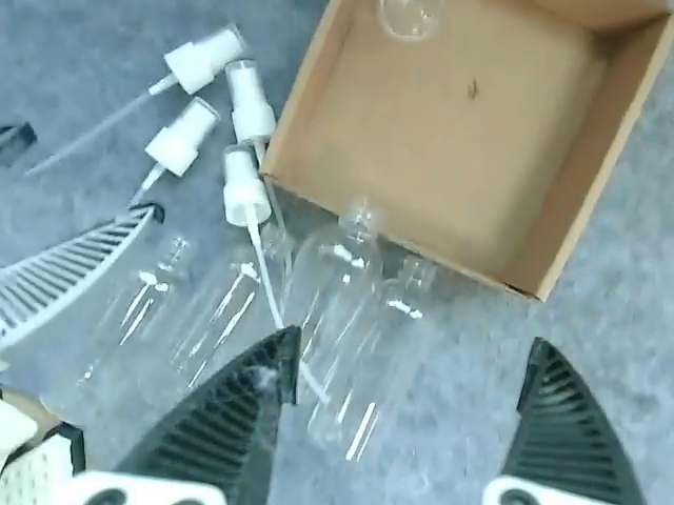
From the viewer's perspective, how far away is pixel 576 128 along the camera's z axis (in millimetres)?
262

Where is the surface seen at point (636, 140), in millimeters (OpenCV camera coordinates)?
(159, -62, 263)

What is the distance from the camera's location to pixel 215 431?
0.284 feet

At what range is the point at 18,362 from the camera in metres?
0.28

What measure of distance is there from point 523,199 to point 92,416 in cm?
27.6

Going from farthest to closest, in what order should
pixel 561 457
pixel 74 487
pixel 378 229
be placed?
pixel 378 229, pixel 561 457, pixel 74 487

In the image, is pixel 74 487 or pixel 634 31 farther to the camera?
pixel 634 31

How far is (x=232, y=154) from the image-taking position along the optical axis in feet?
0.82

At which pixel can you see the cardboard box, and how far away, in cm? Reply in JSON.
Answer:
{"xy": [474, 158], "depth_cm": 26.4}

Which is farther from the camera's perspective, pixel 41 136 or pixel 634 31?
pixel 41 136

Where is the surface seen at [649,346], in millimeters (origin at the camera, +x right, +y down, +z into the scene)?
(170, 53, 269)

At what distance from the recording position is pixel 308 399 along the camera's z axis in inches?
10.86

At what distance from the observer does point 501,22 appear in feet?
0.85

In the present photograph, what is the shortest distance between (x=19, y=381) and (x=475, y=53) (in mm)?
320

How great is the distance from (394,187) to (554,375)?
0.17 meters

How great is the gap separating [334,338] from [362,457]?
72mm

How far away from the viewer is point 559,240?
9.04 inches

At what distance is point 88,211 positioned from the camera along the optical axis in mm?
271
